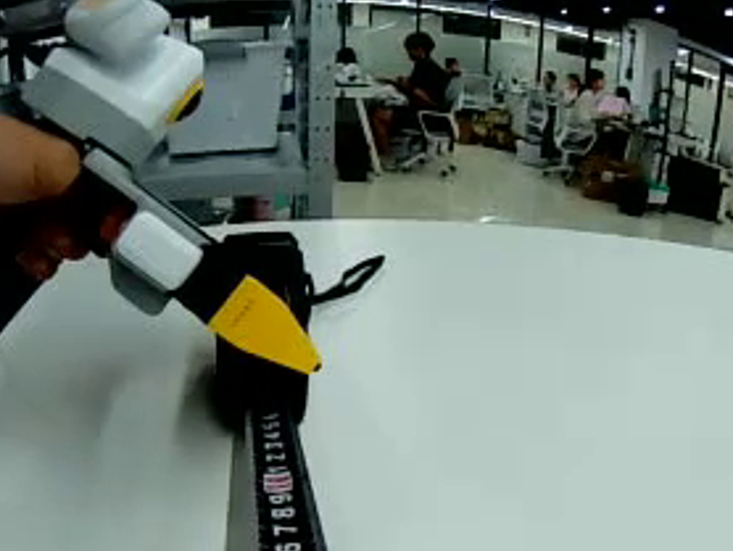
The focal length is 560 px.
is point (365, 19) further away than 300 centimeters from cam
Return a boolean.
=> True
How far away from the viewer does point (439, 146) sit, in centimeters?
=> Approximately 492.5 centimeters.
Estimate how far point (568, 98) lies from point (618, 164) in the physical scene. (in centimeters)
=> Straight line: 113.4 centimeters.
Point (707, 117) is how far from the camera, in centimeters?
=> Around 514.6 centimeters.
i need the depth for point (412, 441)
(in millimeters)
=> I'd estimate 269 millimeters.
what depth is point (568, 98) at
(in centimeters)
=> Looks like 525.4 centimeters.
